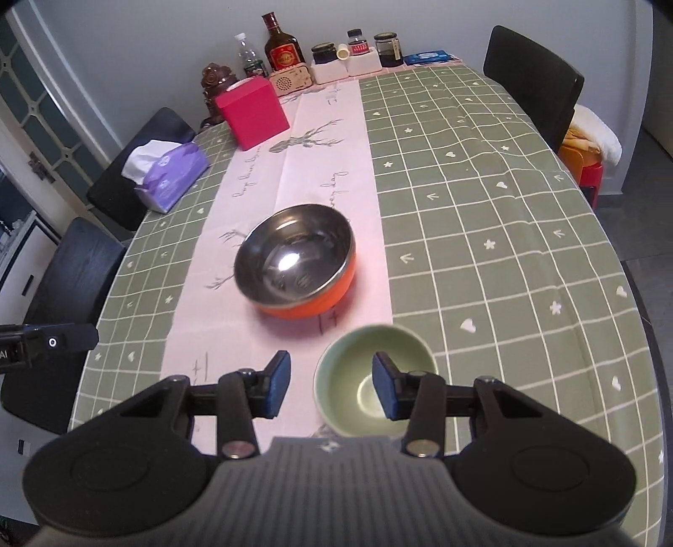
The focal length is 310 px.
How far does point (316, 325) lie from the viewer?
340 millimetres

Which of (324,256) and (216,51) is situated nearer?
(324,256)

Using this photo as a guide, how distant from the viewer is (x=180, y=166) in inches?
22.76

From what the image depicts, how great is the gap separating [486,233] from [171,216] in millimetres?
567

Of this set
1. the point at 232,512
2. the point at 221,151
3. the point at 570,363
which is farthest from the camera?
the point at 221,151

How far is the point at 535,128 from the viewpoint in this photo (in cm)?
42.2

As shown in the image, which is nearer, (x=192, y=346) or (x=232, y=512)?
(x=232, y=512)

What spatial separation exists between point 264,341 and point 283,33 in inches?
32.92

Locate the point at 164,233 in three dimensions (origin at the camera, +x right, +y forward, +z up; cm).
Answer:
(-32.1, 54.2, 9.6)

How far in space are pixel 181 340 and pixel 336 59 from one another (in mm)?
789

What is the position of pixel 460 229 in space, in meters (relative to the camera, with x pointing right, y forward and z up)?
(0.156, 0.356, 0.066)

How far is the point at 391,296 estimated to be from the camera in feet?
1.095

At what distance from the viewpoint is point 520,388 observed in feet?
0.781

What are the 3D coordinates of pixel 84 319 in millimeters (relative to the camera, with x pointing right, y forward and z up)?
(-472, 465, -69)

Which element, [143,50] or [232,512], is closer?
[232,512]

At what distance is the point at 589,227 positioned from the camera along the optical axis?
29.7 cm

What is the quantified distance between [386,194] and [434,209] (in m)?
0.074

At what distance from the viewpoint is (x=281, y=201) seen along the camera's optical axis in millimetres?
481

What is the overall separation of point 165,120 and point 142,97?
27.4 cm

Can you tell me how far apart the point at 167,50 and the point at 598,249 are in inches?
46.51

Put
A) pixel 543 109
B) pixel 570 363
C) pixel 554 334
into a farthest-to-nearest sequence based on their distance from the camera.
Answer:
1. pixel 543 109
2. pixel 554 334
3. pixel 570 363

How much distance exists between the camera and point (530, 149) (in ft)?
1.301

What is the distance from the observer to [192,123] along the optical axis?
0.925 meters
